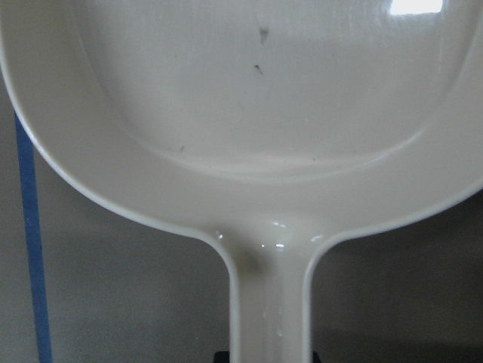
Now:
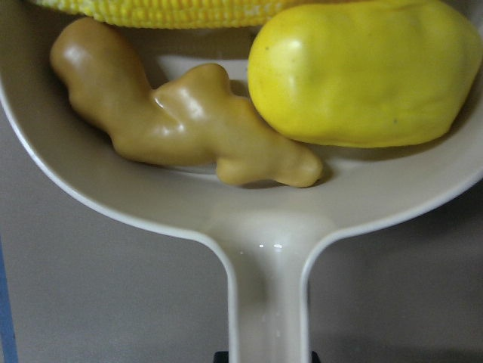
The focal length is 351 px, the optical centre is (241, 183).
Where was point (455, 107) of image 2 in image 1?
out of view
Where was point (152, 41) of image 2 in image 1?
out of view
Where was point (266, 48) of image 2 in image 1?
out of view
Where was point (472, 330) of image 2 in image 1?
out of view
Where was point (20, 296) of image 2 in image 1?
[51, 205]
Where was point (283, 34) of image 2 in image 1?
out of view
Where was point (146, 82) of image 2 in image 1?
out of view
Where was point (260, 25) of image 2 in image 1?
out of view
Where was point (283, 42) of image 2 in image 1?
out of view
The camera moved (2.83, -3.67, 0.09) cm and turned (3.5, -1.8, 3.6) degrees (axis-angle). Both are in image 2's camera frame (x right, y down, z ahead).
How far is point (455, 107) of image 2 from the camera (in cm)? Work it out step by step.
In image 1: out of view, so can't triangulate
Depth by eye: about 14.1 cm
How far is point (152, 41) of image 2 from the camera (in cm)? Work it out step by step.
In image 1: out of view, so can't triangulate
Depth by eye: about 18.1 cm
